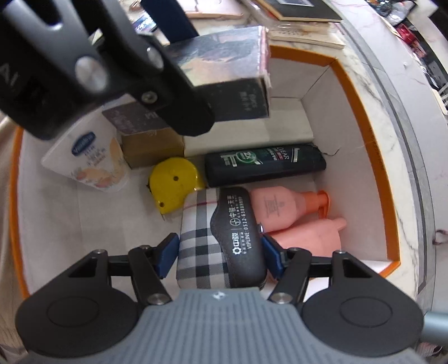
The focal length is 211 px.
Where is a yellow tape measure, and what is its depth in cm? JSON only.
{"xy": [173, 185], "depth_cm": 19.4}
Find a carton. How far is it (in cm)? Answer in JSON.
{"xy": [389, 213], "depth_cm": 13.9}
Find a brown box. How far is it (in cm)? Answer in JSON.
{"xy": [151, 148], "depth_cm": 18.0}
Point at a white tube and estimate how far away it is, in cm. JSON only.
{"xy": [89, 160], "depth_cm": 13.4}
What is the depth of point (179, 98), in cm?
6.8
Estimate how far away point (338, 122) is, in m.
0.186
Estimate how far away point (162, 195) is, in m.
0.193
